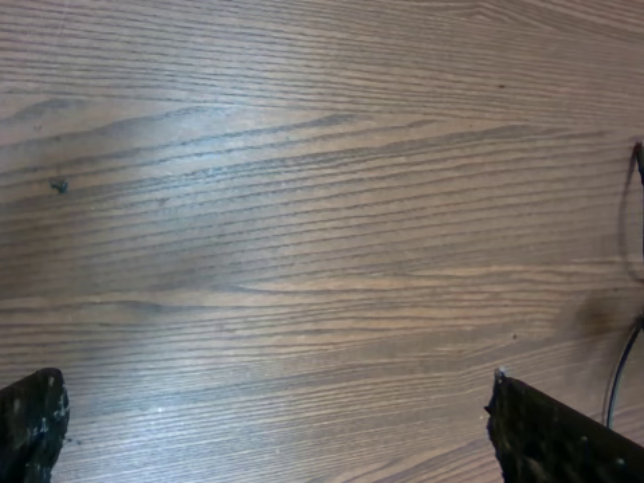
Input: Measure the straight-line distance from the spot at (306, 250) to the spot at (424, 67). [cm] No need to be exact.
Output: 17 centimetres
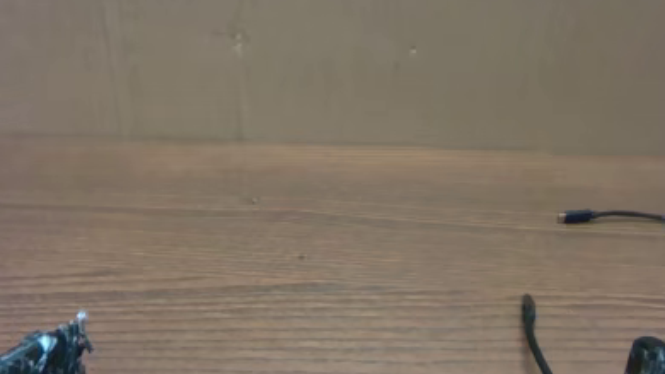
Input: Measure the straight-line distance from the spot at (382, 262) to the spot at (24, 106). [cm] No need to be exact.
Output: 50 centimetres
